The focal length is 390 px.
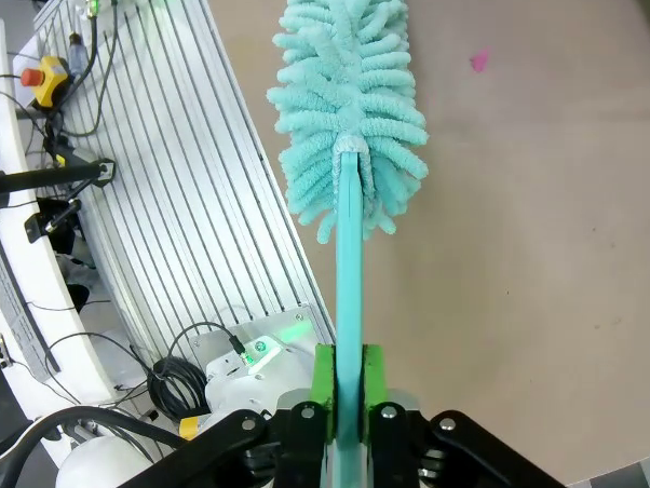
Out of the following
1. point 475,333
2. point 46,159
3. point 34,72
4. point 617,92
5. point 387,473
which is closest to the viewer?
point 387,473

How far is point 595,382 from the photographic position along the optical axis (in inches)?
13.01

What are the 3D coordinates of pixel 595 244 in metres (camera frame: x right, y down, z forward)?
(0.254, -0.001, 0.305)

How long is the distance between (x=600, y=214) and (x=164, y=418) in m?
0.859

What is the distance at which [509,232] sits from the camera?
1.083 feet

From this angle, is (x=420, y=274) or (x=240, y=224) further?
(x=240, y=224)

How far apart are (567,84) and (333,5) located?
250mm

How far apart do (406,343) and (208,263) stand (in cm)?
35.0

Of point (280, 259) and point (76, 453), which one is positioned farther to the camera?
point (280, 259)

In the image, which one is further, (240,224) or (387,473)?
(240,224)

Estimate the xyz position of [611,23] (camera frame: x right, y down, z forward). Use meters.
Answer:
(0.267, -0.207, 0.248)

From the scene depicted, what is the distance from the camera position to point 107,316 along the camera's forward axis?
0.712m

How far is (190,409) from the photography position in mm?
687

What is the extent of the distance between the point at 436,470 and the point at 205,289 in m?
0.567

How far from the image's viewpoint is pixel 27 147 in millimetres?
600

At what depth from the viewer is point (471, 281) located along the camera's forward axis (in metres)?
0.351

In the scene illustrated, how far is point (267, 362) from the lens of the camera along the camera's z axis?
54.1 cm

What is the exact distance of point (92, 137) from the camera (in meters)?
0.620

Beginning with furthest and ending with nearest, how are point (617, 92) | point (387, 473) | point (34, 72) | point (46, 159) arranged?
point (46, 159) → point (34, 72) → point (617, 92) → point (387, 473)

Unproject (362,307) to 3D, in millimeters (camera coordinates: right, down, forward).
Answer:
(13, 22, 137)

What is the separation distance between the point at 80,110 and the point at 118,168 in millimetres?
163

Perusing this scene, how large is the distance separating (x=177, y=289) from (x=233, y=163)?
0.246 meters

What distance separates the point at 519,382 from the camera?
14.10 inches
